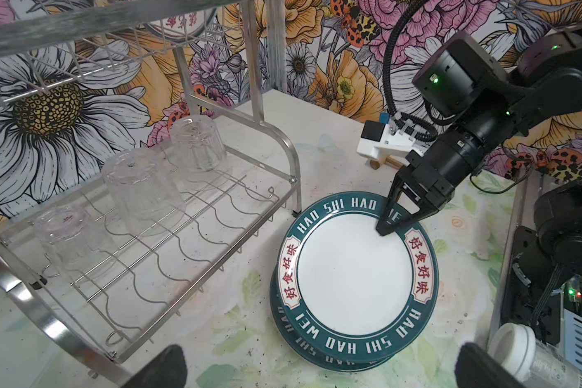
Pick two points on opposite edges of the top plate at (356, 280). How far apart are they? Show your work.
Physical size ≈ 20.6 cm
Opposite edges: (291, 227), (422, 328)
Size in pixels = √((422 − 291)² + (328 − 227)²) = 165 px
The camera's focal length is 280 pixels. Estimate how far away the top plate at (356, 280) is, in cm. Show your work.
Depth = focal length × physical size ÷ size in pixels = 280 × 20.6 ÷ 165 = 35.0 cm
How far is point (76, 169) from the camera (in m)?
0.547
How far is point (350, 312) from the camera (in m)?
0.362
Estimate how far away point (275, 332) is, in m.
0.365
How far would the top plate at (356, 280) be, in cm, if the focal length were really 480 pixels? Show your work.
Depth = focal length × physical size ÷ size in pixels = 480 × 20.6 ÷ 165 = 59.9 cm
